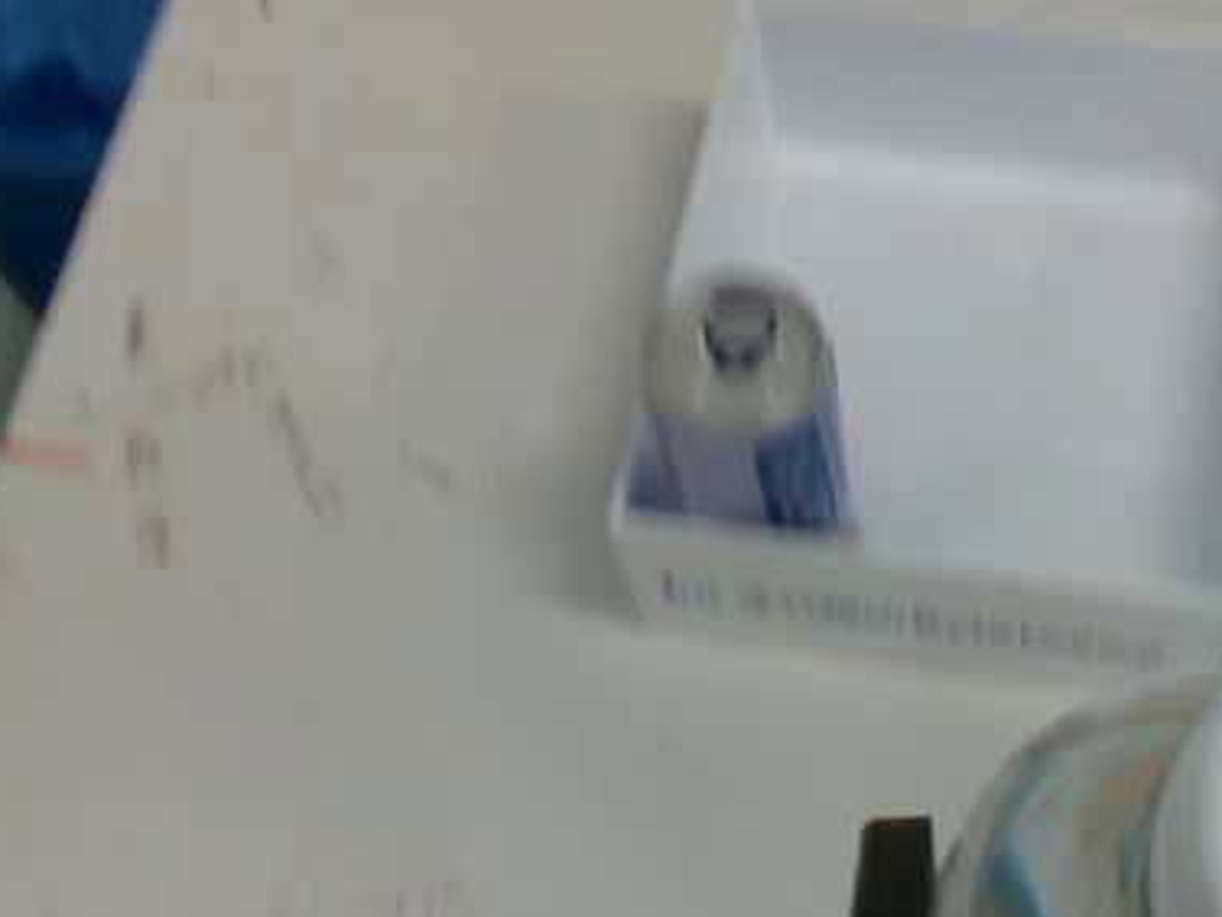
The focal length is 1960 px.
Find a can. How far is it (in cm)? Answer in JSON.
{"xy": [739, 349], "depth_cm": 50.0}
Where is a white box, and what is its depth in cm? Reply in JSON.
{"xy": [1142, 297], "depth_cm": 65.1}
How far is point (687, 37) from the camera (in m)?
0.707
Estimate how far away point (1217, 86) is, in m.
0.615
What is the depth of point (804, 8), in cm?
61.7
